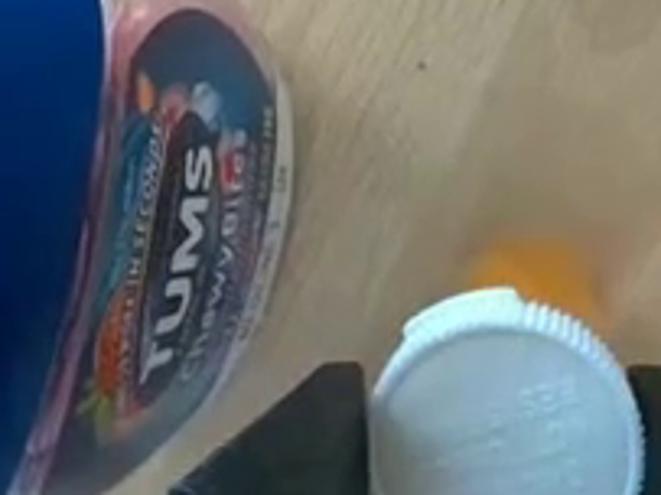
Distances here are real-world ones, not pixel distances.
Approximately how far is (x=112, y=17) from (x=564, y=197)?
0.08m

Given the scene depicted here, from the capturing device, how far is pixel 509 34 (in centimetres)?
15.6

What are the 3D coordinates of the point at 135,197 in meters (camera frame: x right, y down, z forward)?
(-0.019, -0.005, 0.106)

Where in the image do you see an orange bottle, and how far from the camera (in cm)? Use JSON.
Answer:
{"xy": [509, 421], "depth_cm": 9.5}

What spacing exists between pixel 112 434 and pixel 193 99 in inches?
1.49

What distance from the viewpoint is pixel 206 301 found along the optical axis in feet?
0.43

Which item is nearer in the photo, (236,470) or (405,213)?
(236,470)

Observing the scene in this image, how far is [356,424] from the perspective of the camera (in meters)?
0.09

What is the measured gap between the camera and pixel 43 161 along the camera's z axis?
0.09 m

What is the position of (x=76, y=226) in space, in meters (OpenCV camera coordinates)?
(-0.022, -0.002, 0.096)

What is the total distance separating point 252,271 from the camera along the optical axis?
0.14 m

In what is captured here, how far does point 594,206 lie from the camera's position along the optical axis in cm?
15.4

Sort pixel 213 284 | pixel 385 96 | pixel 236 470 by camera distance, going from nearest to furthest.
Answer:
pixel 236 470, pixel 213 284, pixel 385 96

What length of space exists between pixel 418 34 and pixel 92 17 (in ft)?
0.23

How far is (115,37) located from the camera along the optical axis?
0.10 metres

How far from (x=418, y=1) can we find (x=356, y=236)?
3.7 cm

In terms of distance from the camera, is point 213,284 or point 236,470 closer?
point 236,470

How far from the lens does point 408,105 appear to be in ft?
0.53
